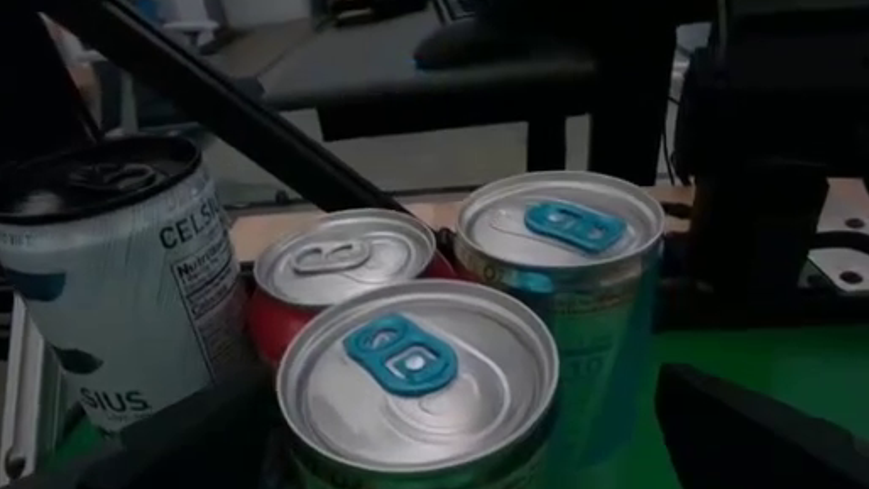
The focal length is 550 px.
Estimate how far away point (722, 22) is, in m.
0.239
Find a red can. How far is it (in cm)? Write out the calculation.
Location: (364, 249)
Edge pixels: (247, 315), (428, 228)
Span in pixels = sqrt((428 - 247)^2 + (315 - 228)^2) = 201 px
Physical span: about 5.9 cm
Distance from the camera = focal length * physical span / span in pixels = 550 * 5.9 / 201 = 16.1 cm
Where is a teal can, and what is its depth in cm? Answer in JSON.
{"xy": [558, 229], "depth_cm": 13.6}
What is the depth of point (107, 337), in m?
0.135
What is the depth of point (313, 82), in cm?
64.9
